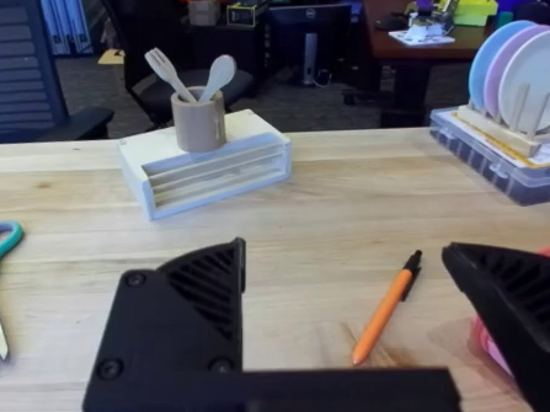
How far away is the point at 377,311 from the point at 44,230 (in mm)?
353

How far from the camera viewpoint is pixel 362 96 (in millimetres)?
2445

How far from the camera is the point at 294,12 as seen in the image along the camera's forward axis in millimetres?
2655

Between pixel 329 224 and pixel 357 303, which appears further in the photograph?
pixel 329 224

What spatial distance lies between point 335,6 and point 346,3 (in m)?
0.144

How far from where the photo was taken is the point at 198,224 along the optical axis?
487 mm

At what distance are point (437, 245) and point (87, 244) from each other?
1.177ft

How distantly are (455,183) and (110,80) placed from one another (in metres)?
2.883

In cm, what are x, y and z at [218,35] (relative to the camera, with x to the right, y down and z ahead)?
(-32.9, -98.8, 258.6)

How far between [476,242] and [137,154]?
1.251 ft

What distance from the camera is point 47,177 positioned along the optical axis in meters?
0.565

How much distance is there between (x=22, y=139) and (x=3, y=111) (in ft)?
0.264

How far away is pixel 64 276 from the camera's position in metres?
0.418

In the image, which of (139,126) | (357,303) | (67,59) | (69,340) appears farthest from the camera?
(67,59)

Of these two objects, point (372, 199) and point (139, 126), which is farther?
point (139, 126)

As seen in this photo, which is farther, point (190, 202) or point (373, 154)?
point (373, 154)

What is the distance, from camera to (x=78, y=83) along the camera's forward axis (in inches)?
115.61

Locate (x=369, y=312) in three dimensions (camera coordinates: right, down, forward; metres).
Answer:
(0.081, 0.092, 0.388)

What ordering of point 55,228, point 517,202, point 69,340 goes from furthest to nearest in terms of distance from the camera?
point 517,202
point 55,228
point 69,340

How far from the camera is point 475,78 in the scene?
582 millimetres

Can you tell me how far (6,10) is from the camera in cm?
98.7

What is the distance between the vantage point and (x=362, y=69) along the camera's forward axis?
2.554 metres

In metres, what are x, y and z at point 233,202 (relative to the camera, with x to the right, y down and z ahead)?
(-0.049, -0.004, 0.521)
